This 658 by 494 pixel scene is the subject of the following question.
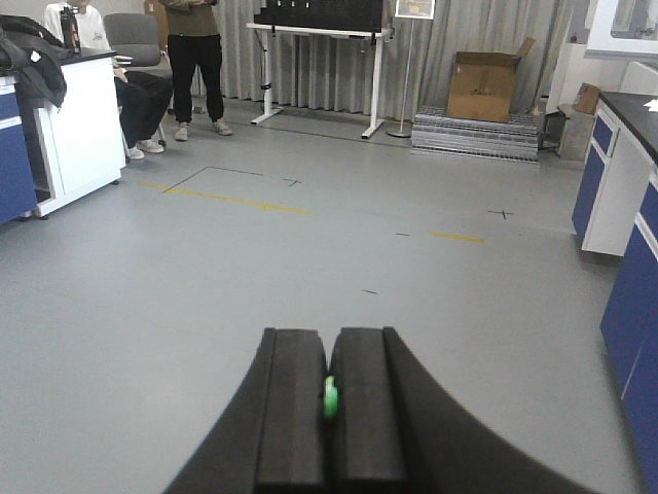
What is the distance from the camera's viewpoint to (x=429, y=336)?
189.9 cm

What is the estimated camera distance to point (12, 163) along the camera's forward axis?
2.378 meters

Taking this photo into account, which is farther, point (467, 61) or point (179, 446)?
point (467, 61)

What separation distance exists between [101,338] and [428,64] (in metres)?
3.826

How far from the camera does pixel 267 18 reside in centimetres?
419.6

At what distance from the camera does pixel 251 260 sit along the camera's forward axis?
2.337 m

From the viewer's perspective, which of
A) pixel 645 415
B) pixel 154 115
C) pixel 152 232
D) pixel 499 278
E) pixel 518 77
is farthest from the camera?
pixel 518 77

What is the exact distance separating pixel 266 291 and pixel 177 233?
0.721 metres

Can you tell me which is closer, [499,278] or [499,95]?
[499,278]

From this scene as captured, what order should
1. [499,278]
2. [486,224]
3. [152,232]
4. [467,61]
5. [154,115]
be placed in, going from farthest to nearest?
[467,61]
[154,115]
[486,224]
[152,232]
[499,278]

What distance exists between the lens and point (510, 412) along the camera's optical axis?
157.7cm

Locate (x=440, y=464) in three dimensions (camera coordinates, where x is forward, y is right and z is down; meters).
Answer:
(0.072, 0.016, 0.033)

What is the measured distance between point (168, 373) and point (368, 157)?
2.521 m

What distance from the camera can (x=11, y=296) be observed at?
201.7 centimetres

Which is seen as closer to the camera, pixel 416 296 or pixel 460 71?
pixel 416 296

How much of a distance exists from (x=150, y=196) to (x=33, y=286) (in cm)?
101.0

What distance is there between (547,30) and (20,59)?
3832mm

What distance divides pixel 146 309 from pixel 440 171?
2331mm

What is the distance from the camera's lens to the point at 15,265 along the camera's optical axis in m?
2.235

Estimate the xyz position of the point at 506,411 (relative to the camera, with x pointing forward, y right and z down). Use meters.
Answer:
(1.580, 0.549, 0.559)

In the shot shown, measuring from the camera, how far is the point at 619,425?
1.548 meters

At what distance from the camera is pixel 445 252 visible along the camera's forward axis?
8.192ft

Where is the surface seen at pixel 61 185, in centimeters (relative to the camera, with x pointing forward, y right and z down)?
(273.5, -143.0, -23.8)
